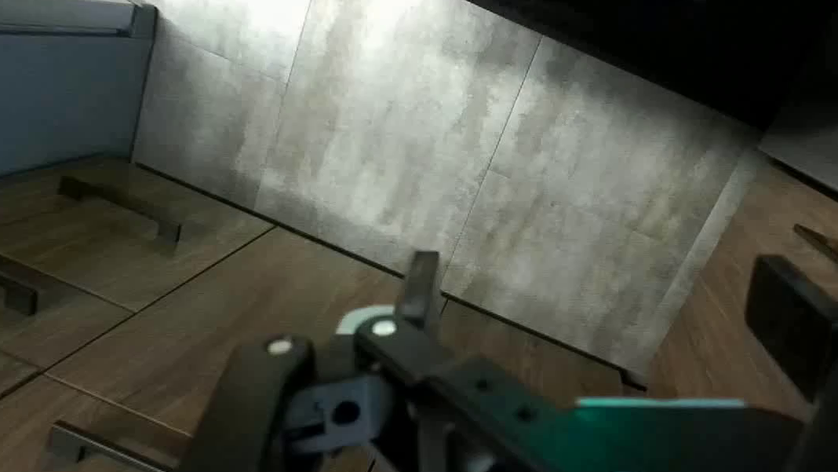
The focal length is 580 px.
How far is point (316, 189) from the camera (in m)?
1.27
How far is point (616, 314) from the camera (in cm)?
126.8
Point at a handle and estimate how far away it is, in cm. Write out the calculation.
Location: (74, 188)
Endpoints: (60, 179), (180, 231)
Span in the image = √((180 - 60)² + (231 - 179)²) = 131 px
Actual span ≈ 22.9 cm
Distance from the camera = focal length · actual span / span in the image = 580 · 22.9 / 131 = 101.4 cm
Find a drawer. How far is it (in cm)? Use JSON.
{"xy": [38, 336], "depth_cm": 70.0}
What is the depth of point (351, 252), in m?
1.29
